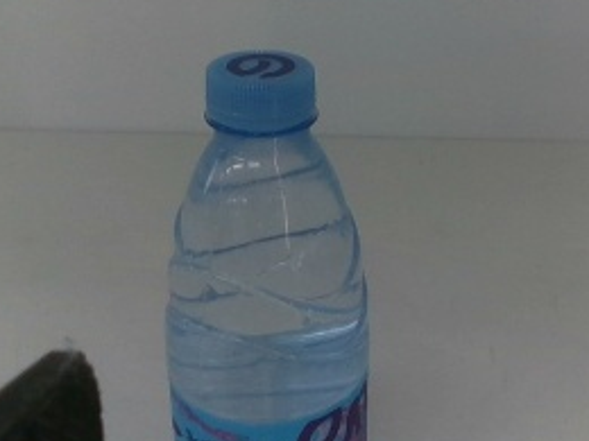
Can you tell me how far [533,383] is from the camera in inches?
17.50

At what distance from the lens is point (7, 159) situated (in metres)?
0.627

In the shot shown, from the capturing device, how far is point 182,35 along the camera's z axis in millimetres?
638

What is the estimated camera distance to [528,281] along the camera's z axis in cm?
51.6

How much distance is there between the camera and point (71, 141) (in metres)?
0.652

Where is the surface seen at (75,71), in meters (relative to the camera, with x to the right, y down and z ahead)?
(-0.138, -0.095, 0.655)

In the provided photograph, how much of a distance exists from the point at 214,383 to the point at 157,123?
36.7 centimetres

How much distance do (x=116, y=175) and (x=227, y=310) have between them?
312mm

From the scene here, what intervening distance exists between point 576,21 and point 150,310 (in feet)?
1.044

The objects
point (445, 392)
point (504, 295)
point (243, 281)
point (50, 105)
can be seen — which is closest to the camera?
point (243, 281)

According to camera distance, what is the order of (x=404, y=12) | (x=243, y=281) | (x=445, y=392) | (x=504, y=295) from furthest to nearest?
(x=404, y=12), (x=504, y=295), (x=445, y=392), (x=243, y=281)

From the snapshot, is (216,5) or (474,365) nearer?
(474,365)

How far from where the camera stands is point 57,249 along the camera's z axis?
533 mm

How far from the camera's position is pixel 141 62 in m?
0.649

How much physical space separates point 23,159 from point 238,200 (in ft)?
1.159

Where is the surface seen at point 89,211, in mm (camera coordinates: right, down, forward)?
(-112, -5, 571)

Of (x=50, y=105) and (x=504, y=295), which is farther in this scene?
(x=50, y=105)

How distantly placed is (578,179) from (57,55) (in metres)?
0.333

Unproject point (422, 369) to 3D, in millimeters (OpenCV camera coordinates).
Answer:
(56, 66, 453)

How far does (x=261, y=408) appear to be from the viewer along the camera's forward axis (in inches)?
12.95

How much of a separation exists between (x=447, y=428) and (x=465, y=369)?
41 millimetres

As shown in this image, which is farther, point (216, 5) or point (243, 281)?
point (216, 5)

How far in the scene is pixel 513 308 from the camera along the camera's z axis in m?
0.494
